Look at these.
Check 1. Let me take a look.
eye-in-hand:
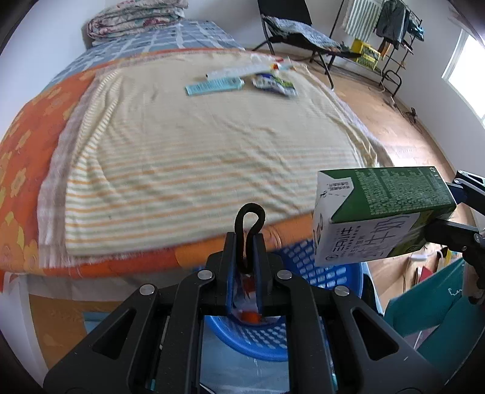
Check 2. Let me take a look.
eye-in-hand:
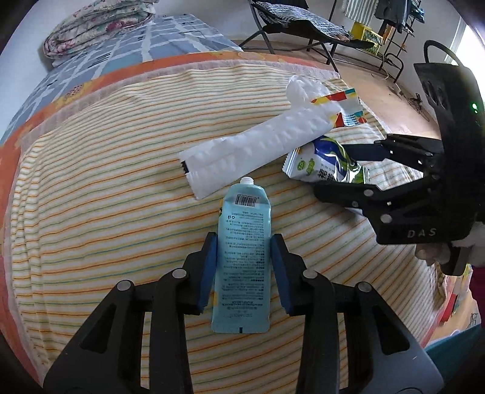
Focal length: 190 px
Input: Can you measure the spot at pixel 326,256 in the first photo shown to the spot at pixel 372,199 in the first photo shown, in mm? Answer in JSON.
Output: {"result_mm": 48}
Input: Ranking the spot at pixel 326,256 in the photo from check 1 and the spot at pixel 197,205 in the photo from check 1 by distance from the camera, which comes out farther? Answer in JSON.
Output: {"result": "spot at pixel 197,205 in the photo from check 1"}
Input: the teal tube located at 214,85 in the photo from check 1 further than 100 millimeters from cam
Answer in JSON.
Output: {"result": true}
